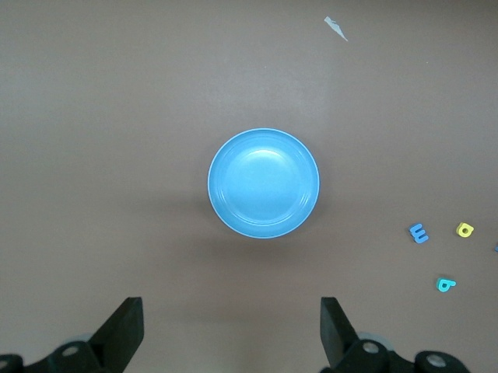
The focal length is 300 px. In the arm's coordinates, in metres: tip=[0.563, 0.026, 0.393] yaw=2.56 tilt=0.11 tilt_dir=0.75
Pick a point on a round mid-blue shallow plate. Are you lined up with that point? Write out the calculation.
Round mid-blue shallow plate: pixel (263, 178)
Spot straight below the gripper: (251, 183)
Offset right in the picture ≈ 0.023 m
Offset up in the picture ≈ 0.009 m
Picture right, in the arm's axes = (cos(yaw), sin(yaw)) = (cos(2.56), sin(2.56)) = (-0.836, 0.549)
Picture up, in the arm's axes = (-sin(yaw), cos(yaw)) = (-0.549, -0.836)
Move = offset right * picture right + offset up * picture up = 0.023 * (-0.836, 0.549) + 0.009 * (-0.549, -0.836) = (-0.024, 0.005) m
Target = tip + move = (0.563, 0.026) + (-0.024, 0.005) = (0.539, 0.031) m
Distance to move = sqrt((-0.024)^2 + 0.005^2) = 0.025 m
Lined up (within 0.02 m)? 0.025 >= 0.02, so no
